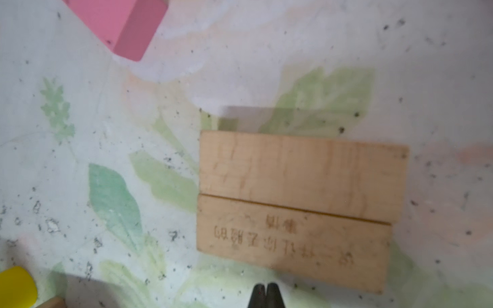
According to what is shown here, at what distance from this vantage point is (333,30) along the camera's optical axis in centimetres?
8.5

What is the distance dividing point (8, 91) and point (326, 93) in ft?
0.615

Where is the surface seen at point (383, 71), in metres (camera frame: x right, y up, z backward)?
(0.050, 0.028, -0.081)

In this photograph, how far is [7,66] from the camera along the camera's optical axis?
0.151 metres

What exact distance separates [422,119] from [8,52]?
0.719 ft

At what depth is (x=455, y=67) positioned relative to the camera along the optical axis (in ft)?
0.239

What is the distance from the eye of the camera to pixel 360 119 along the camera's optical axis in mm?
84

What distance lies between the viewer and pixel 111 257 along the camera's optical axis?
138 mm

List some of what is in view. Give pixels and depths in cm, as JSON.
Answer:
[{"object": "tan bricks", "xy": [301, 177], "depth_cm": 8.0}]

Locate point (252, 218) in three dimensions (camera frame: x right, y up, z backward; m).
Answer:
(0.003, -0.024, -0.088)

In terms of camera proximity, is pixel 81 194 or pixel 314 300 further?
pixel 81 194

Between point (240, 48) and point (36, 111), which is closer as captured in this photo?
point (240, 48)

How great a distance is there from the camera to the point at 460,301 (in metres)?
0.077

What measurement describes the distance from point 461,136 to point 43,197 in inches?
8.64

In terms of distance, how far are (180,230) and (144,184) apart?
1.18 inches

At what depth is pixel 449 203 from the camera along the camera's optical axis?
76 mm

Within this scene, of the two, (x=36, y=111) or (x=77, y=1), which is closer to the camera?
(x=77, y=1)

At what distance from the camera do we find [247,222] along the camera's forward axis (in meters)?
0.089
